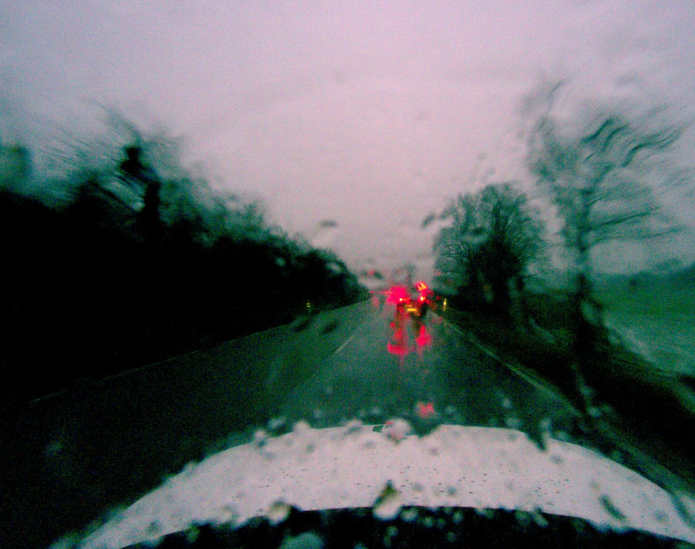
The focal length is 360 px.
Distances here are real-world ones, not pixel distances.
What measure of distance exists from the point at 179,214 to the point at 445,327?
54.9ft

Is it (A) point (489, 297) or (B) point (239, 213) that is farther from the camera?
(A) point (489, 297)

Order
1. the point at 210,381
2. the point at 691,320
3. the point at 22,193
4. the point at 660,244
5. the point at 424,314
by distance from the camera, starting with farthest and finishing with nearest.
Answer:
the point at 691,320 > the point at 424,314 > the point at 22,193 > the point at 660,244 > the point at 210,381

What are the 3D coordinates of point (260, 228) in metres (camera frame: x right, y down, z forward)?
(-6.10, -3.23, 27.17)

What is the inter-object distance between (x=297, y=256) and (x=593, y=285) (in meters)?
31.6

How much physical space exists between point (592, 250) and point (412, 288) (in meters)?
9.72

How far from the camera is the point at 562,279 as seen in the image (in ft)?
35.7

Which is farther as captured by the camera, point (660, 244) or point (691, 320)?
point (691, 320)

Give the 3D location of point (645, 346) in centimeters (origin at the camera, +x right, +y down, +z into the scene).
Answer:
(2028, 486, 2170)

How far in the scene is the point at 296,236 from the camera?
42.4 m

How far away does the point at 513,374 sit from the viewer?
6.32 m

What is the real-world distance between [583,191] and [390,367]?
26.1ft

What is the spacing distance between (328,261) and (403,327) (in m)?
35.1

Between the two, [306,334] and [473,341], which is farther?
[306,334]

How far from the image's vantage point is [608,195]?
34.8 feet

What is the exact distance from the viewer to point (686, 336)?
24.9 meters

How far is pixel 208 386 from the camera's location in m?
6.33

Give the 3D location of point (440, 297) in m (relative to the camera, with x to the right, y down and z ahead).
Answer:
(6.46, 1.56, 24.06)

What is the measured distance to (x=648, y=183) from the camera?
872 centimetres

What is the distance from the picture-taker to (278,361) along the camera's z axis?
8.42m

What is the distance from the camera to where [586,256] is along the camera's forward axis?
10.3 m

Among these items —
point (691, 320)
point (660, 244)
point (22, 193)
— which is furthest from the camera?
point (691, 320)

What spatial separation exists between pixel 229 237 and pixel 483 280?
31.6 m
